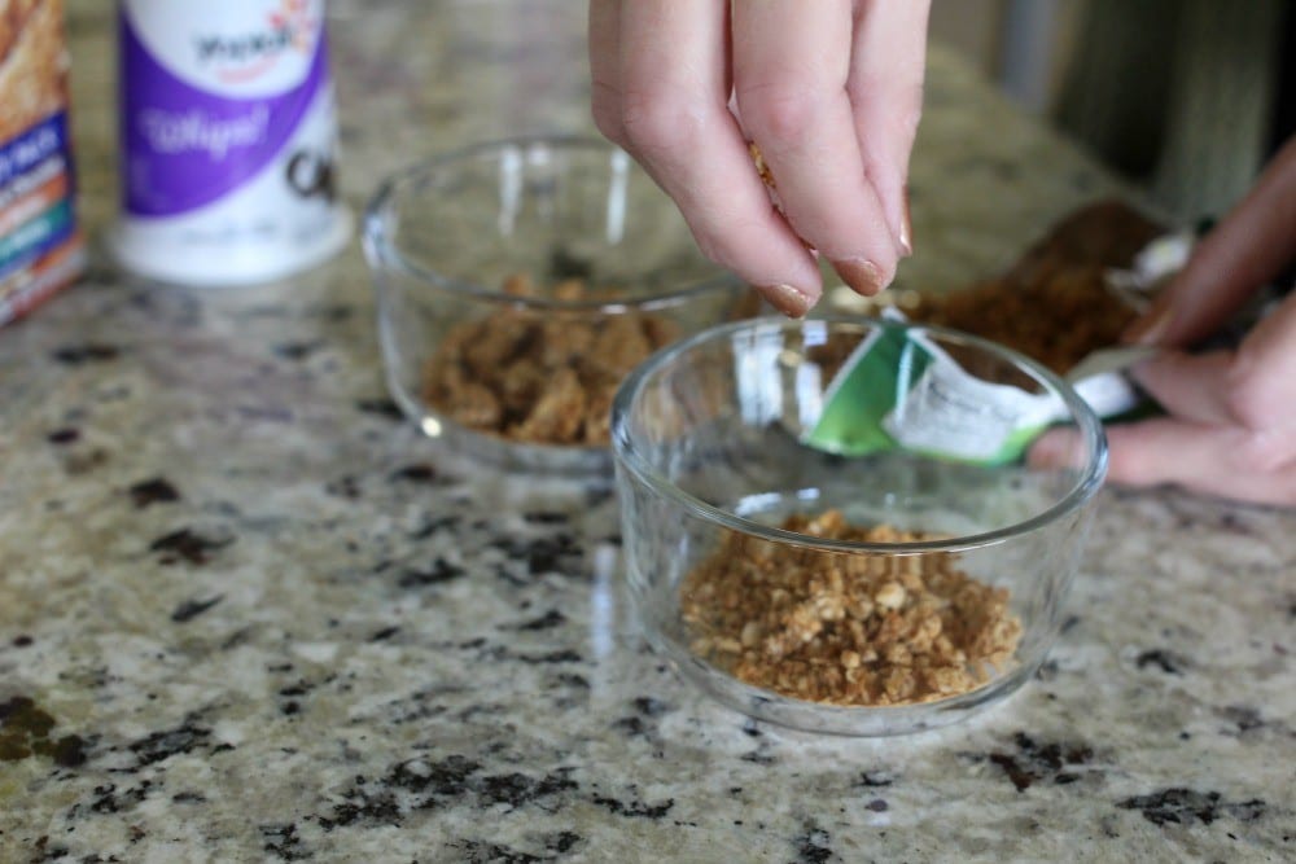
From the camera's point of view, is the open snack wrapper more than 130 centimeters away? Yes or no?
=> no
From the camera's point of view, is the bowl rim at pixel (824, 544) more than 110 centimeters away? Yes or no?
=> no
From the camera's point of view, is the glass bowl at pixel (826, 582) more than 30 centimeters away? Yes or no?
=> yes
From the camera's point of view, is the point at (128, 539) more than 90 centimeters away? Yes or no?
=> no
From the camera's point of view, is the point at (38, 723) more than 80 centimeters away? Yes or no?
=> no
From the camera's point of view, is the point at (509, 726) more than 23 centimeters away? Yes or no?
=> yes
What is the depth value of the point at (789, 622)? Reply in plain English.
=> Roughly 49.6 centimeters.
